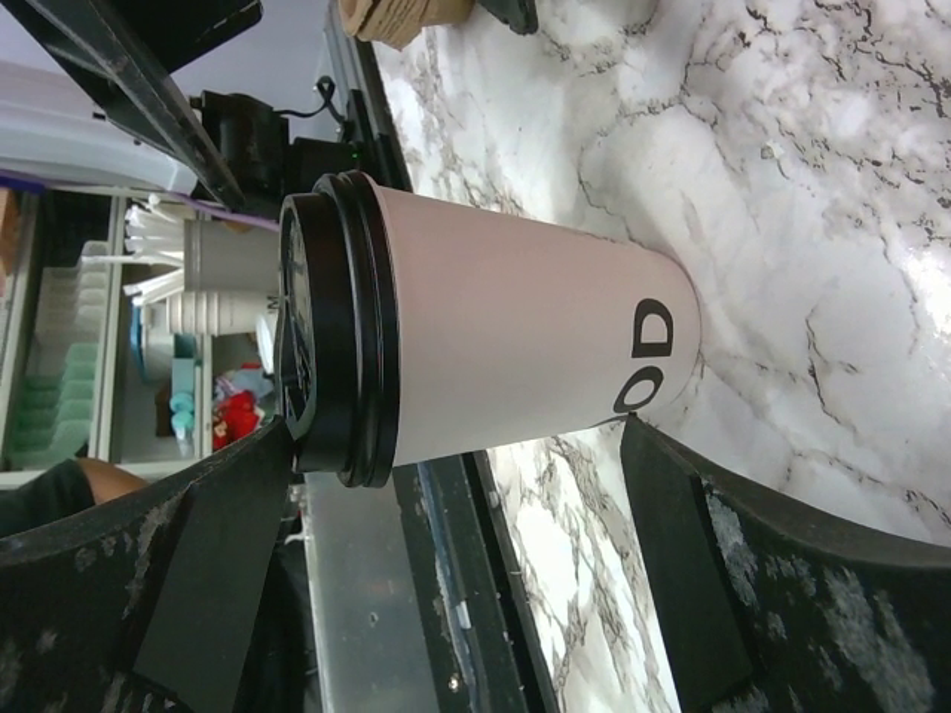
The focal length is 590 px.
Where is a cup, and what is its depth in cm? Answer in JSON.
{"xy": [448, 327], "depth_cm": 13.9}
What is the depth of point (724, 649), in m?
0.09
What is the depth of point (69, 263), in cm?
247.7
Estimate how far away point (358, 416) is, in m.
0.14
